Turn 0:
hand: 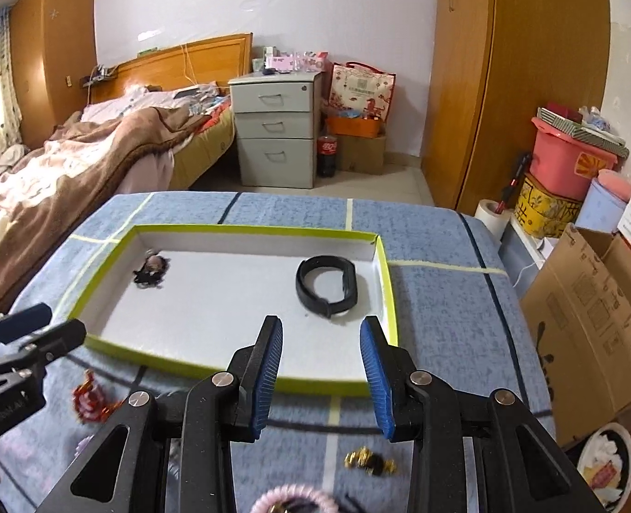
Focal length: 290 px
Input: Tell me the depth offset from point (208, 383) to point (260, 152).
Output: 49 inches.
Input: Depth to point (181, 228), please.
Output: It's about 11 inches away.
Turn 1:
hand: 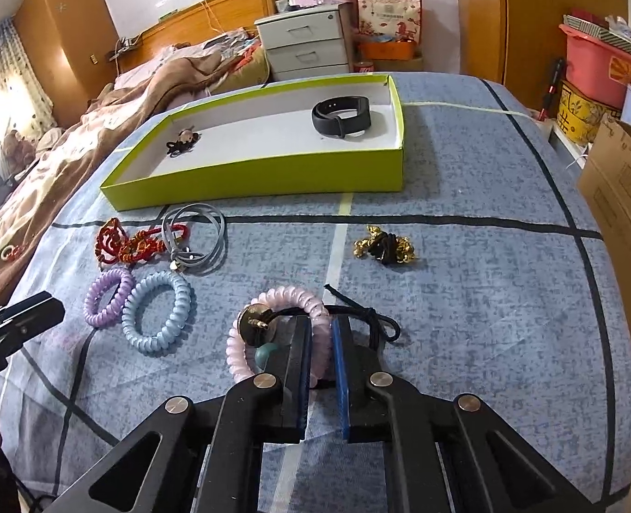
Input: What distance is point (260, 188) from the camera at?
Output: 7 inches.
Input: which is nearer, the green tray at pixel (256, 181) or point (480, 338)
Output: Point (480, 338), by the look of it.
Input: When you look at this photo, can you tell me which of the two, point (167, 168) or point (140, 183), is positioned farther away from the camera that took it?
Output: point (167, 168)
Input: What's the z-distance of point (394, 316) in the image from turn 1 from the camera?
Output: Approximately 5 inches.
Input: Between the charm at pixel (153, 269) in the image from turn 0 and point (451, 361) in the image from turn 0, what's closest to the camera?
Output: point (451, 361) in the image from turn 0
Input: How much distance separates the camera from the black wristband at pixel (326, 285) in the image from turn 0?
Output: Close to 10 inches.
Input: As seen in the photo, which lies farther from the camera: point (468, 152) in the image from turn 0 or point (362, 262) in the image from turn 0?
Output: Point (468, 152) in the image from turn 0 lies farther out.
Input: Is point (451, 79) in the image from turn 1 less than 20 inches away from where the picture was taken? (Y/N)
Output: Y
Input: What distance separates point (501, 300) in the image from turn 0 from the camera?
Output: Close to 9 inches.
